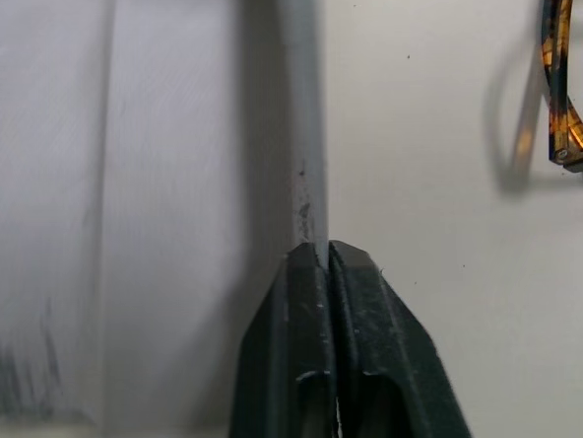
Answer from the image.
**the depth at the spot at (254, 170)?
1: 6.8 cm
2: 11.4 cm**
2

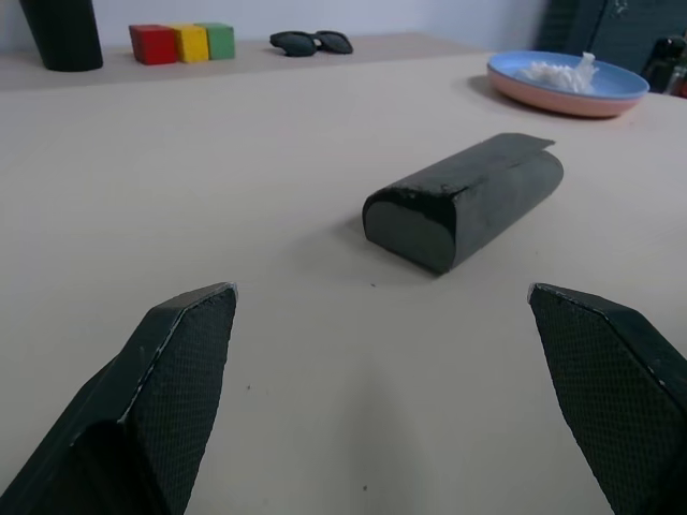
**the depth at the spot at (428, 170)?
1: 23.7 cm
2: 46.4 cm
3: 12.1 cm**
1

